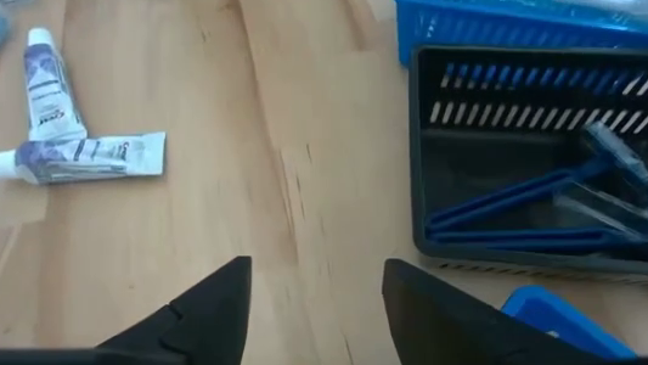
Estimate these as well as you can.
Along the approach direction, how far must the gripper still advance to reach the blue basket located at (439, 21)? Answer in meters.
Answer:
0.14
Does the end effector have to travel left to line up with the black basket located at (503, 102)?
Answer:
no
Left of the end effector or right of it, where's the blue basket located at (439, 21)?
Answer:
right
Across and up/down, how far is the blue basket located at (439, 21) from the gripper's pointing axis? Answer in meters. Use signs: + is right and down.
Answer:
(0.07, -0.07)
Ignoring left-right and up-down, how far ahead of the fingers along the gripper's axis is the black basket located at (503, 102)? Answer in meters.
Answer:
0.12
